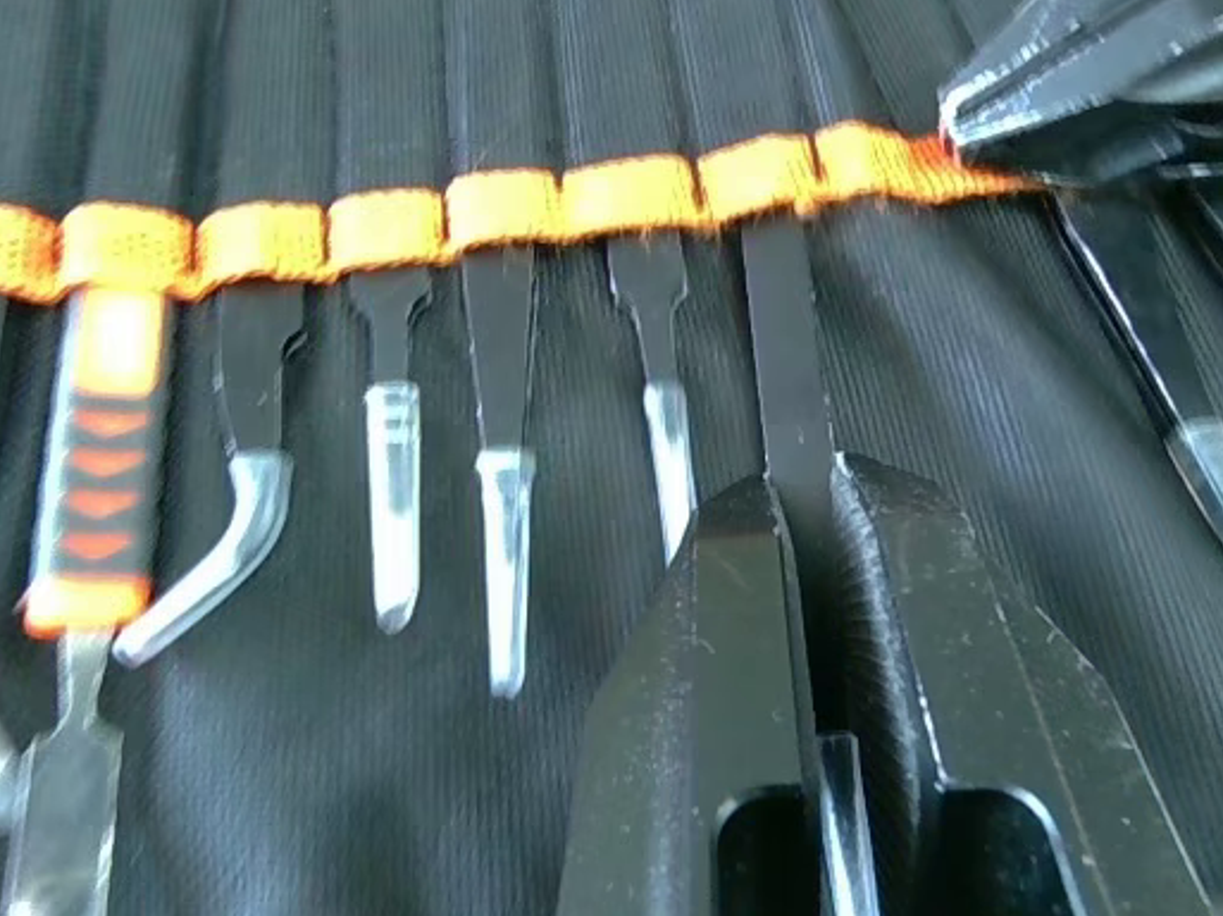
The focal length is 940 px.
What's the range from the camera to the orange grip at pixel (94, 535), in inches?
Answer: About 4.0 inches.
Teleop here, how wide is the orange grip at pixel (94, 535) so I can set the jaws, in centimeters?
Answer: About 1.2 centimeters across.
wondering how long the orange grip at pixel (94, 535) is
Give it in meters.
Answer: Approximately 0.040 meters.
